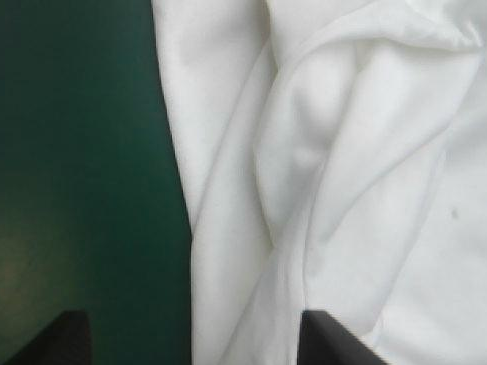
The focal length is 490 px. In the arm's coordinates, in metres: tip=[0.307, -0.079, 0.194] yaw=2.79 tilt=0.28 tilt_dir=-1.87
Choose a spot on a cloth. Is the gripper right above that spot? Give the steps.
Cloth: pixel (344, 139)
Where the gripper would land: (199, 261)
Error right in the picture ≈ 0.057 m
Error up in the picture ≈ 0.054 m
Picture right, in the arm's axes = (cos(yaw), sin(yaw)) = (cos(2.79), sin(2.79)) = (-0.939, 0.344)
Picture up, in the arm's axes = (-sin(yaw), cos(yaw)) = (-0.344, -0.939)
Move = error right · picture right + error up · picture up = 0.057 · (-0.939, 0.344) + 0.054 · (-0.344, -0.939) = (-0.072, -0.031) m
Target = tip + move = (0.307, -0.079) + (-0.072, -0.031) = (0.235, -0.110) m
Distance to move = √((-0.072)² + (-0.031)²) = 0.078 m
Lined up (within 0.02 m)? 0.078 ≥ 0.02, so no
